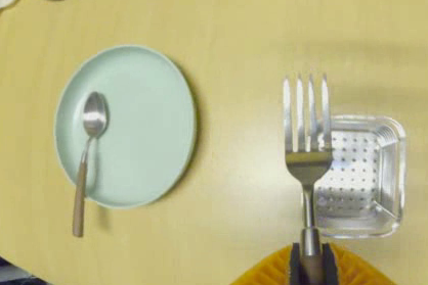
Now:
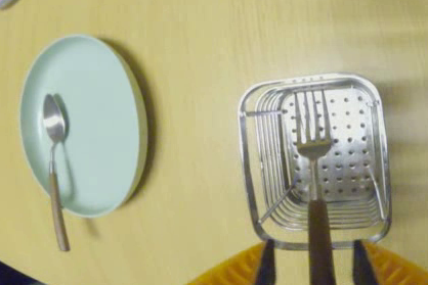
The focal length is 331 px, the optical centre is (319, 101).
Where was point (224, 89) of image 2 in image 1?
[266, 119]
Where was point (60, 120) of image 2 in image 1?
[101, 117]
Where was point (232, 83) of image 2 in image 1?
[275, 117]
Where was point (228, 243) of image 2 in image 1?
[241, 246]
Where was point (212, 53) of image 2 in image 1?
[261, 89]
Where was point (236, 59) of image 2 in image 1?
[280, 97]
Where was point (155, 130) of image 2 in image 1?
[198, 143]
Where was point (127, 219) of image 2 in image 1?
[147, 216]
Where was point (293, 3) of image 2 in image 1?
[333, 61]
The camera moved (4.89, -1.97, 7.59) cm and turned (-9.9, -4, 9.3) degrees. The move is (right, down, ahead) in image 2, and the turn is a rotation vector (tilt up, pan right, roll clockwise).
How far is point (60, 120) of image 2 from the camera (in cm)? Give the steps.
Same point in image 1: (101, 117)
Lens distortion: too large to triangulate
Depth by eye: about 28.4 cm
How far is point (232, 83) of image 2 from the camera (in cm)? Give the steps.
Same point in image 1: (275, 117)
Lens distortion: small
With the camera's turn undone = (275, 117) rotated by (9.9, 4, -9.3) degrees = (297, 65)
Parallax in x = 297 - 232 = 65 px
Pixels from centre = 297 - 319 = -22 px
Depth = (focal length * move right - pixels from centre * move ahead) / parallax = (331 * 4.89 - (-22) * 7.59) / 65 = (1618.59 - (-166.98)) / 65 = 1785.57 / 65 = 27.5 cm
